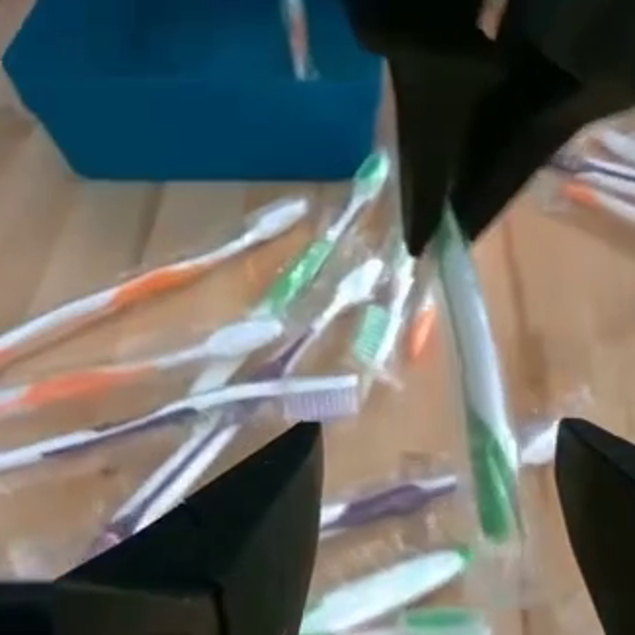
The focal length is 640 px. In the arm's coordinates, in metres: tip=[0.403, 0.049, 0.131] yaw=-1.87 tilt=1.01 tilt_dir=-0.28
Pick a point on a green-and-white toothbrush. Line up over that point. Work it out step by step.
Green-and-white toothbrush: at (438, 632)
Spot straight below the gripper: (431, 632)
Gap right in the image: about 0.002 m
Gap up in the image: about 0.000 m
Image right, in the arm's axes = (cos(yaw), sin(yaw)) = (cos(-1.87), sin(-1.87)) = (-0.295, -0.956)
Image up, in the arm's axes = (-sin(yaw), cos(yaw)) = (0.956, -0.295)
Move = gap right * image right + gap up * image up = 0.002 * (-0.295, -0.956) + 0.000 * (0.956, -0.295) = (-0.001, -0.002) m
Target = tip + move = (0.403, 0.049) + (-0.001, -0.002) = (0.402, 0.047) m
Distance to move = sqrt((-0.001)^2 + (-0.002)^2) = 0.002 m
Lined up already (within 0.02 m)? 0.002 < 0.02, so yes
